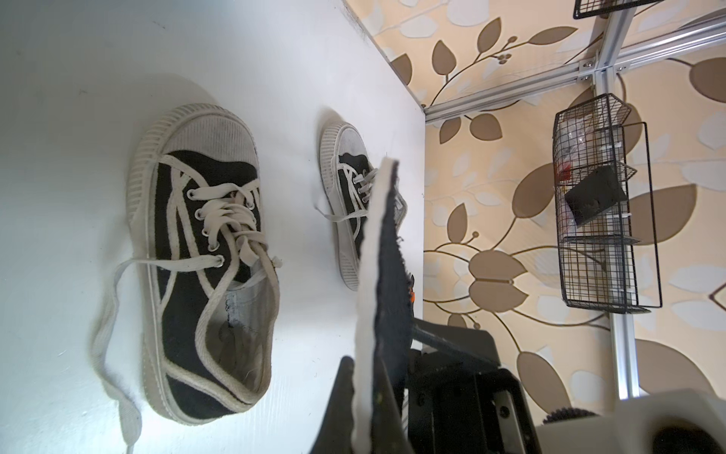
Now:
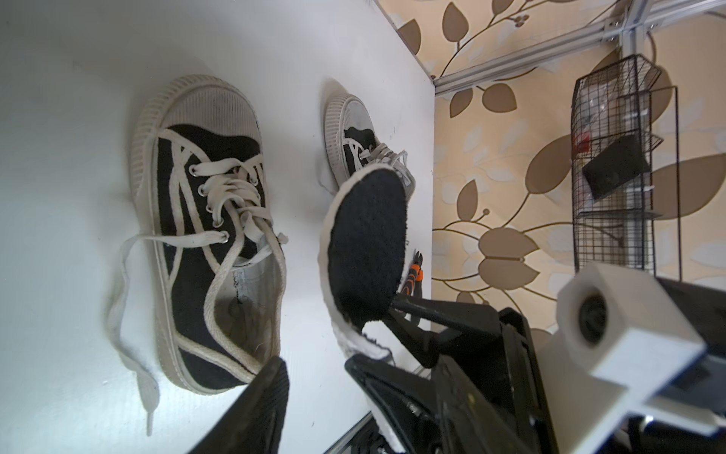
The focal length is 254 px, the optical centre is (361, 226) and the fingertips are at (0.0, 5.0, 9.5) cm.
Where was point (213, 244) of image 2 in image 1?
[208, 268]
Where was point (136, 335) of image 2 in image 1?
[122, 360]
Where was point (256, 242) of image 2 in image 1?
[250, 266]
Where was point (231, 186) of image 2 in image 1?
[228, 210]
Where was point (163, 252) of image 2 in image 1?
[157, 276]
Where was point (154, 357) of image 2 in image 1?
[139, 384]
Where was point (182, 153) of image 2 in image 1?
[181, 178]
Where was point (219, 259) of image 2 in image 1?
[214, 283]
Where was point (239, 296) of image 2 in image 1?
[230, 320]
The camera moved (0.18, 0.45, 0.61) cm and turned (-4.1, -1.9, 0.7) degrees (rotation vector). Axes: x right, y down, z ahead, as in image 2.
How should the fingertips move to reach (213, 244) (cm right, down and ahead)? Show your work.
Same point in image 1: (208, 268)
Lens distortion: small
Corrected for the turn = (208, 268) rotated by (4.1, 1.9, -0.7) degrees = (221, 251)
Disparity in x = 221 - 213 = 8 px, too small to triangulate
Depth ≈ 17.7 cm
Right of the camera ≈ -10.3 cm
Down from the camera ≈ 1.1 cm
Offset = (right, down, depth) - fingertips = (-10.3, 1.1, 17.7) - (0.0, 5.0, 9.5) = (-10.3, -3.9, 8.2) cm
If I closed now, would that point be between the fingertips? no
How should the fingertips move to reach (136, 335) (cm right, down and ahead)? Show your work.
Same point in image 1: (122, 360)
Lens distortion: small, but non-square pixels can throw off triangulation
Depth ≈ 19.4 cm
Right of the camera ≈ -17.3 cm
Down from the camera ≈ 7.8 cm
Offset = (right, down, depth) - fingertips = (-17.3, 7.8, 19.4) - (0.0, 5.0, 9.5) = (-17.3, 2.8, 9.9) cm
If I closed now, would that point be between the fingertips? no
